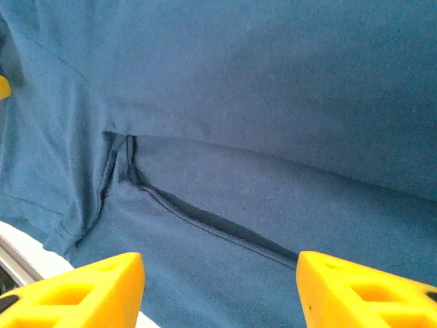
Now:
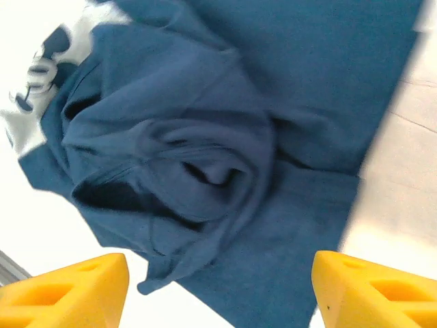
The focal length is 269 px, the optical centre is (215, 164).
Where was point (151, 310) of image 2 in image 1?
out of view
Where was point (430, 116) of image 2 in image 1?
out of view
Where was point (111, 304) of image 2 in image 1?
on the gripper
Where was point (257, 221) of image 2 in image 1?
hidden
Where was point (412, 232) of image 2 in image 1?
out of view
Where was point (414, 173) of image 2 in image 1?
out of view
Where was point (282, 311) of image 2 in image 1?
out of view
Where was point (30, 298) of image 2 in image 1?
on the gripper
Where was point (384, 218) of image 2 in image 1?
out of view
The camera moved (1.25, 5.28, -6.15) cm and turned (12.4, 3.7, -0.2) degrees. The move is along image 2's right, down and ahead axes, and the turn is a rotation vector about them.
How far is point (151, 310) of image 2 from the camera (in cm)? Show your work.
In image 1: out of view, so can't triangulate
Depth by eye ≈ 22.0 cm
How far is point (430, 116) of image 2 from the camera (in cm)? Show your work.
In image 1: out of view, so can't triangulate
Depth by eye ≈ 14.9 cm
